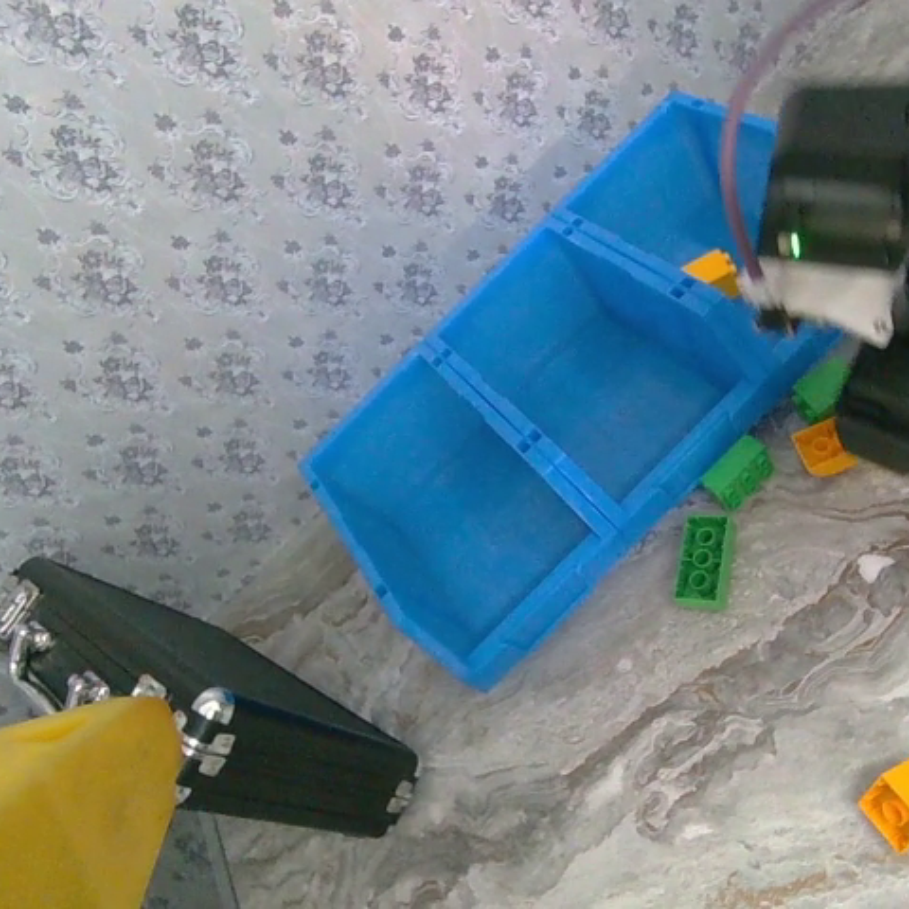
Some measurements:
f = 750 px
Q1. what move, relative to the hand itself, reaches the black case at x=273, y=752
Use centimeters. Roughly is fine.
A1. left by 16 cm, down by 27 cm, forward by 25 cm

